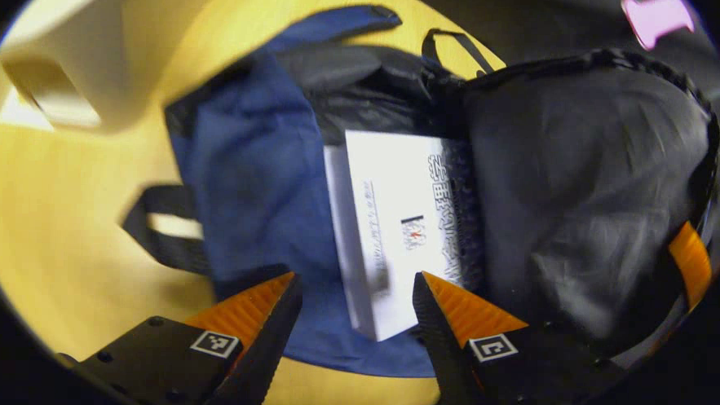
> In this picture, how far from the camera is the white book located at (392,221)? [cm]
Approximately 16.5 cm.
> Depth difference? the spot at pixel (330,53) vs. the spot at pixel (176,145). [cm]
Approximately 2.1 cm.
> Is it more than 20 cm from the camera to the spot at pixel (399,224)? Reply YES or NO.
NO.
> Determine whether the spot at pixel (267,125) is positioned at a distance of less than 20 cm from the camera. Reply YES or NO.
YES.
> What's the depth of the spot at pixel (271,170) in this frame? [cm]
Approximately 15.7 cm.
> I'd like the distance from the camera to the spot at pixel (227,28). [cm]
Approximately 16.2 cm.
